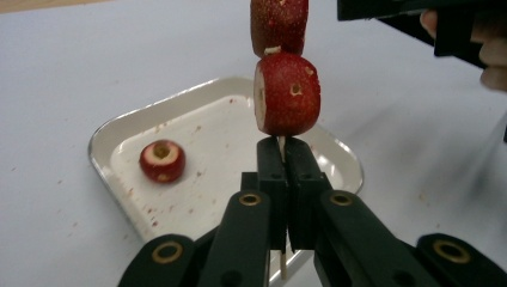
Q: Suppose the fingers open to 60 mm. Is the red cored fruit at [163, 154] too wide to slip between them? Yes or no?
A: no
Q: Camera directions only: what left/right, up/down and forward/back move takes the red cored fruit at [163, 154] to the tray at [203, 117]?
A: 17 mm right, 29 mm up, 51 mm forward
